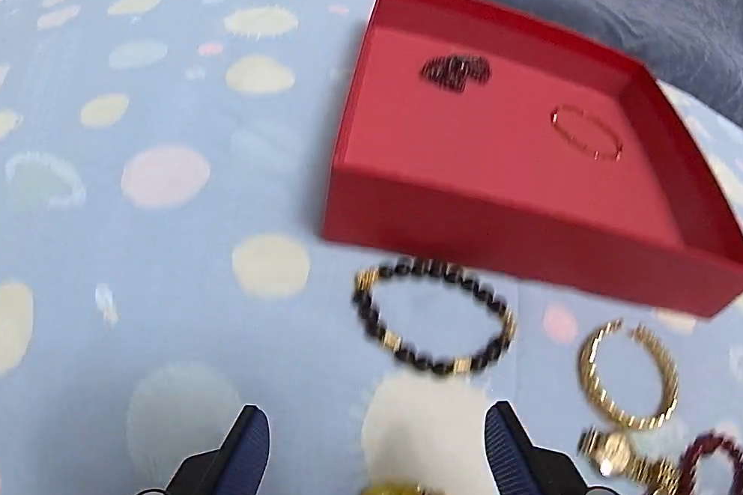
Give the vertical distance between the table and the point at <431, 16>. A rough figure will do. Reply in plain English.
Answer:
It's 1 inch up.
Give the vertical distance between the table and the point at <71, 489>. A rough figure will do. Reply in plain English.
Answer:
Its height is 0 inches.
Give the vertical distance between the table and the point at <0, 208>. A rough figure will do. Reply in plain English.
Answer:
It's 0 inches up.
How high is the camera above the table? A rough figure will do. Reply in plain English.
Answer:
The camera is at 7 inches.
